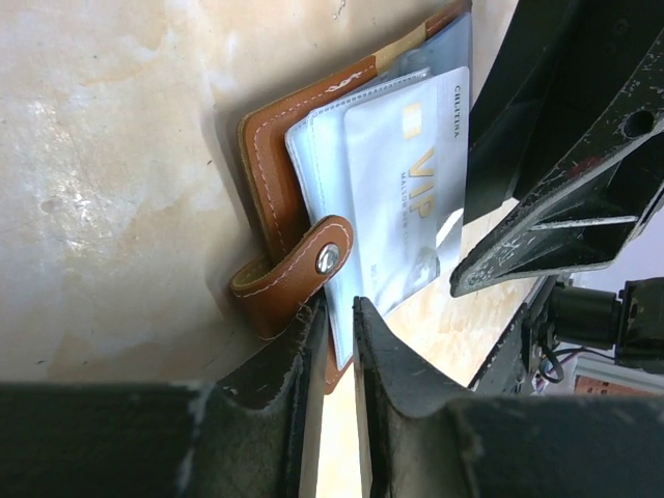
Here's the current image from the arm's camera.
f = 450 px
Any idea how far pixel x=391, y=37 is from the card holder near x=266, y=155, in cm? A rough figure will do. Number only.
9
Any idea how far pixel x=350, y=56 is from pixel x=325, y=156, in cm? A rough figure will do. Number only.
5
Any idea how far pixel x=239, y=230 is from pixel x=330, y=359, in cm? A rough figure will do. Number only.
6
